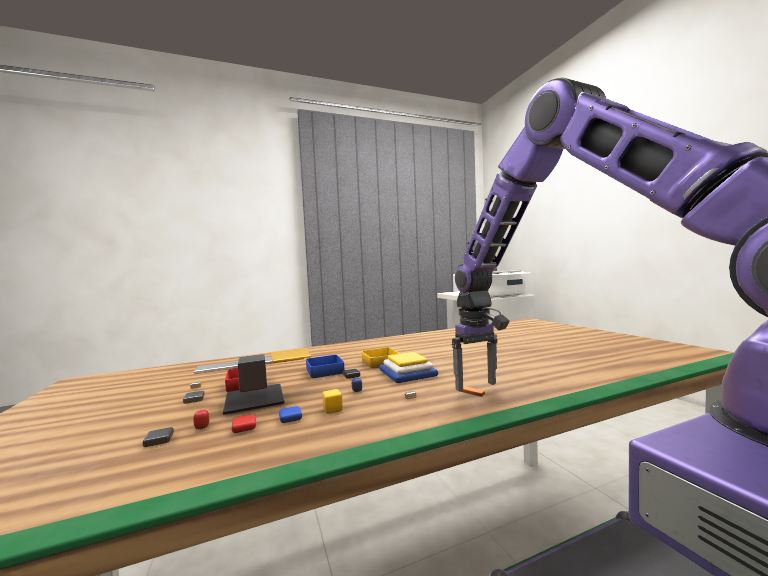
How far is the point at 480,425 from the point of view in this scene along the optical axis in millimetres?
609

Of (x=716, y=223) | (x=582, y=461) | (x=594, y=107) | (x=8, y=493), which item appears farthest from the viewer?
(x=582, y=461)

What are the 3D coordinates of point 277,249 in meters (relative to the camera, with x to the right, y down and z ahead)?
(-1.067, -0.386, 3.337)

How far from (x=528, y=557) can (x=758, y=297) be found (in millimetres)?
1295

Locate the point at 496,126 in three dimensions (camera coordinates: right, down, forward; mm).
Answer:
(1325, -1903, 3926)

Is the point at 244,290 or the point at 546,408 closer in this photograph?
the point at 546,408

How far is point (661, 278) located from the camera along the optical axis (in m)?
2.44

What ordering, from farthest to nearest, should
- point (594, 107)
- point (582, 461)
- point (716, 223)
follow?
1. point (582, 461)
2. point (594, 107)
3. point (716, 223)

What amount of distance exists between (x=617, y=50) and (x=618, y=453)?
2.94m

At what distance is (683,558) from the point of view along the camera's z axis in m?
0.54

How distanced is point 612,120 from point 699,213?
0.530 ft

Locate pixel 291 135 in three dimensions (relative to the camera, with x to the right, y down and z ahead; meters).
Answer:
(-0.926, -1.527, 3.337)

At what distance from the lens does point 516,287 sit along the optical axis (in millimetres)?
3101

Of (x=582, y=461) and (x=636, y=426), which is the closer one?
(x=582, y=461)

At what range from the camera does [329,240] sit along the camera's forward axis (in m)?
3.38

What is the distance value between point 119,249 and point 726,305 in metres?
4.53

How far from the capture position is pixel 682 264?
2.32m

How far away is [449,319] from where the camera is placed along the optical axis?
339.8 centimetres

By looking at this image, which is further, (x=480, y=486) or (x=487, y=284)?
(x=480, y=486)

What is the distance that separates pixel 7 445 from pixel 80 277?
2.82 m

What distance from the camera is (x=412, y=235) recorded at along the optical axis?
3.72m

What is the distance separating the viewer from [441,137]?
3796 mm

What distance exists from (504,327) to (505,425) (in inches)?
7.50
